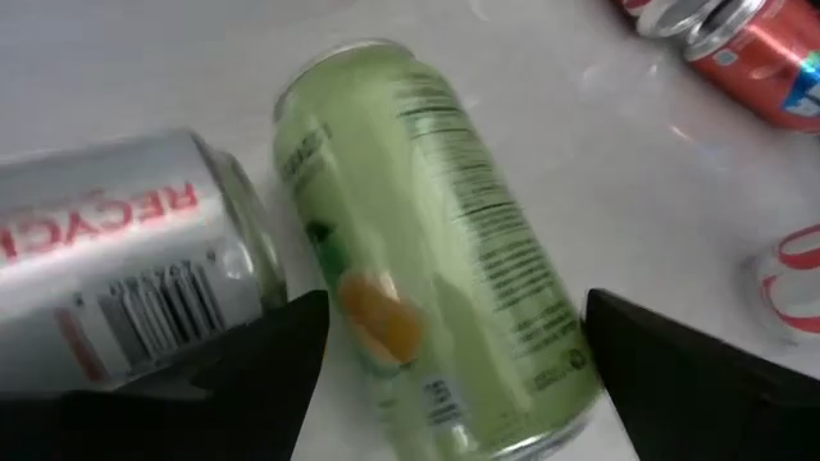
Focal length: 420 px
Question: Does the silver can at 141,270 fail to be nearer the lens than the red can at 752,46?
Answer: no

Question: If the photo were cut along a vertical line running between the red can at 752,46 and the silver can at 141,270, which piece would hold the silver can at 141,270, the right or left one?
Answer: left

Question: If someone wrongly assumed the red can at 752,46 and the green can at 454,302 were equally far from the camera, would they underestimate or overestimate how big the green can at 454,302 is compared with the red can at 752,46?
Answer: overestimate

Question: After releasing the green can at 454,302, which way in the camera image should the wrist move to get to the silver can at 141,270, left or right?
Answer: left

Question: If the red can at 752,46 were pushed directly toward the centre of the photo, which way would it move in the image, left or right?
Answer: left

